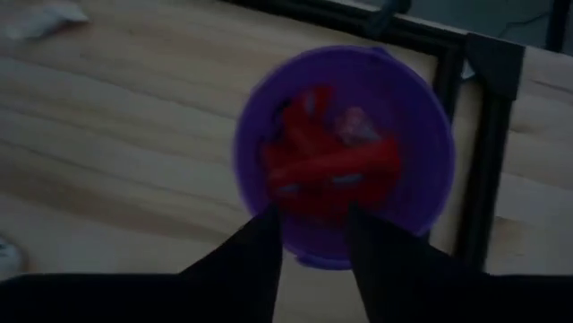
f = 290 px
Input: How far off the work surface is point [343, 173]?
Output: 7.3 centimetres
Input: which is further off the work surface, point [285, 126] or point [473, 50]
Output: point [285, 126]
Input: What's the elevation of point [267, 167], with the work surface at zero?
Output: 8.5 centimetres
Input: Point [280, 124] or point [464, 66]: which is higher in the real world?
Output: point [280, 124]
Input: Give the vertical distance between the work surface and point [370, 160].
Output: 7.1 centimetres
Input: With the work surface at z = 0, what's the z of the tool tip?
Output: 19.1 centimetres
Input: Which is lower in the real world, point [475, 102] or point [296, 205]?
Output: point [475, 102]
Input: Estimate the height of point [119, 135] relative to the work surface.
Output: 0.0 centimetres
